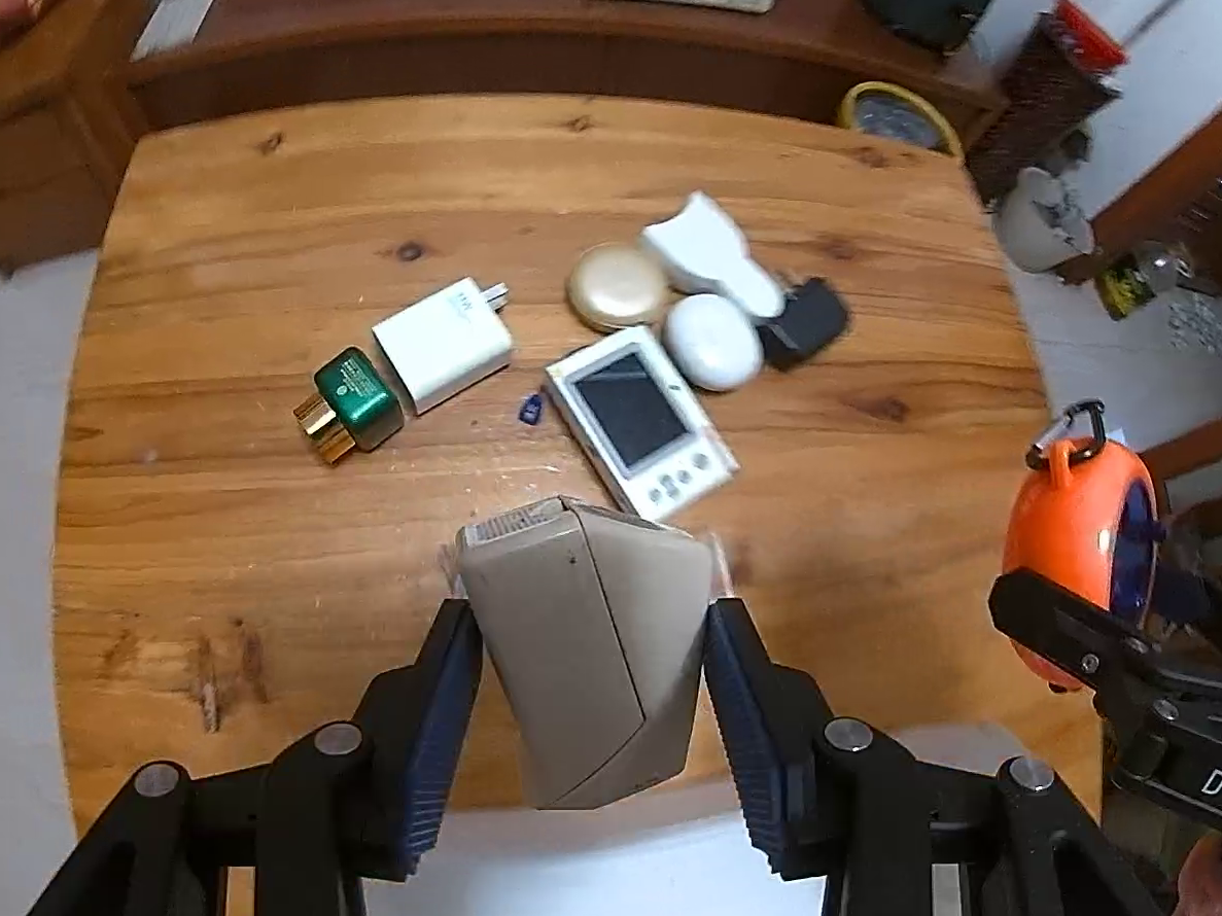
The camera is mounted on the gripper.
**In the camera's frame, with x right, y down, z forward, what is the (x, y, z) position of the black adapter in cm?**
(11.9, -7.3, 33.0)

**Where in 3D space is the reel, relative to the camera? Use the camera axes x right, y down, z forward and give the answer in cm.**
(12.9, 2.8, 12.9)

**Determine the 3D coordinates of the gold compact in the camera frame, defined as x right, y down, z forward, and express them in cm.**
(1.5, -8.8, 32.3)

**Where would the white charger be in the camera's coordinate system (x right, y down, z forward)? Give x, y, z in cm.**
(-6.7, -5.2, 28.8)

